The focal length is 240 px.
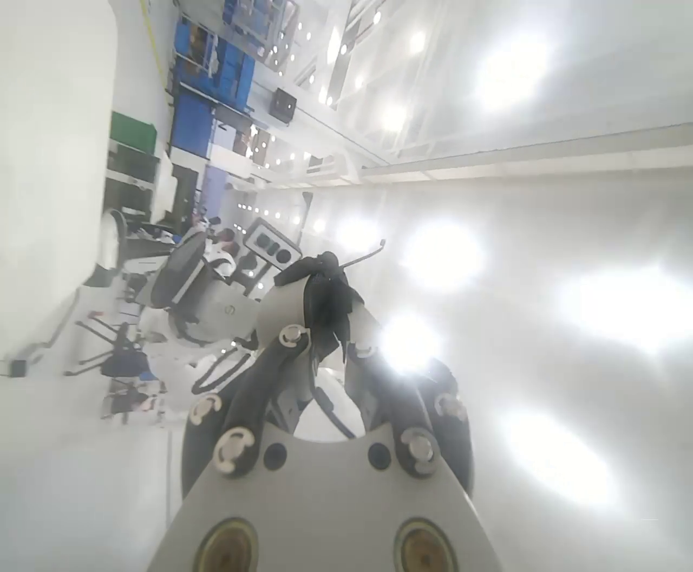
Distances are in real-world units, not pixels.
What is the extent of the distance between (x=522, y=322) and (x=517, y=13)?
2838 mm

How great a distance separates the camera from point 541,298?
1818 mm

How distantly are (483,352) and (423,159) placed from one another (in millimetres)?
2154

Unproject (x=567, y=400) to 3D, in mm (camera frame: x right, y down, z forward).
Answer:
(1571, 784, 1625)

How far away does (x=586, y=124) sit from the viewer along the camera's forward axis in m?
1.653

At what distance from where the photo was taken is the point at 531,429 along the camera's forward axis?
67.81 inches

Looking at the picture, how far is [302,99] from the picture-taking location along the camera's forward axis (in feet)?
12.902

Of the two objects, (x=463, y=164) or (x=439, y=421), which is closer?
(x=439, y=421)

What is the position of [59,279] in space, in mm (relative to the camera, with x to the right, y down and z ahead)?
(-479, -8, 423)

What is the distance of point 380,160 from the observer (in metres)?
3.662

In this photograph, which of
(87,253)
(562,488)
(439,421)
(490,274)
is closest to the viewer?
(439,421)

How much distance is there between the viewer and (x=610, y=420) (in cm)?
144.4

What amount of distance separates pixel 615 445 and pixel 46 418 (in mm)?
3914

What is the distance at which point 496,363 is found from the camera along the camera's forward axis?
6.676ft

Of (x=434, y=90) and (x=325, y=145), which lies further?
(x=325, y=145)

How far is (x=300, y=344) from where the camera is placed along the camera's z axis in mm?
98

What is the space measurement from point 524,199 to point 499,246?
439 millimetres

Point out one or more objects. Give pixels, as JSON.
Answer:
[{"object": "zip tie", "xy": [363, 257]}]
